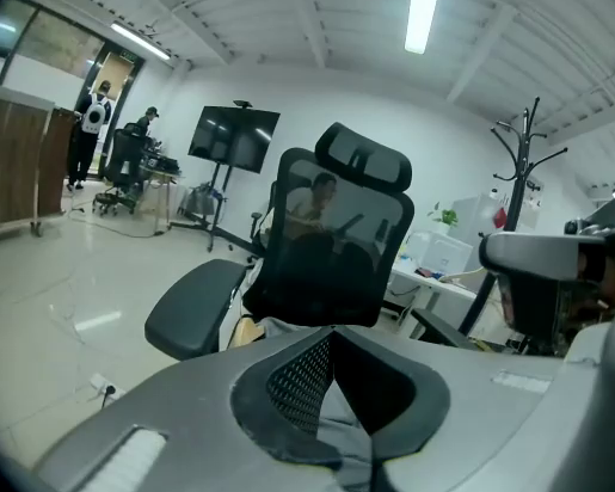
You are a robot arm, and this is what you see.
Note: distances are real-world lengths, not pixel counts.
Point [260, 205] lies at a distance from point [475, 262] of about 8 ft.
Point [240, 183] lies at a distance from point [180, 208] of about 4 ft.
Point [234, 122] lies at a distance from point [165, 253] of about 5 ft.
